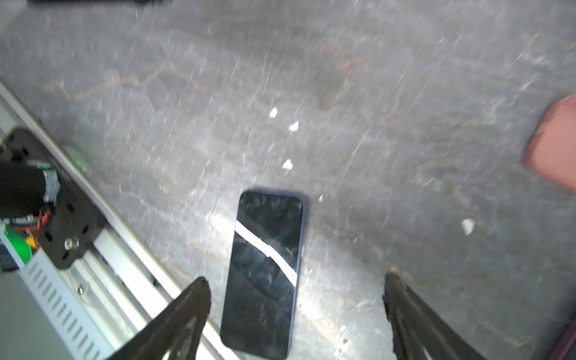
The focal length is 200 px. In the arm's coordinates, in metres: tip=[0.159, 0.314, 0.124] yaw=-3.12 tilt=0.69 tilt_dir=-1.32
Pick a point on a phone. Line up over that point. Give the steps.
Phone: pixel (268, 225)
Spot straight below the gripper: (315, 249)
Gap right in the picture ≈ -0.047 m
Gap up in the picture ≈ 0.022 m
Picture right, in the arm's axes = (cos(yaw), sin(yaw)) = (cos(-3.12), sin(-3.12)) = (-1.000, -0.022)
Picture up, in the arm's axes = (-sin(yaw), cos(yaw)) = (0.022, -1.000)
Move = gap right × picture right + gap up × picture up = -0.047 × (-1.000, -0.022) + 0.022 × (0.022, -1.000) = (0.047, -0.021) m
New position = tip + move = (0.159, 0.314) + (0.047, -0.021) = (0.206, 0.293) m
Length of the move = √(0.047² + (-0.021)²) = 0.051 m
Lined up before the move (within 0.02 m)? 0.051 ≥ 0.02, so no
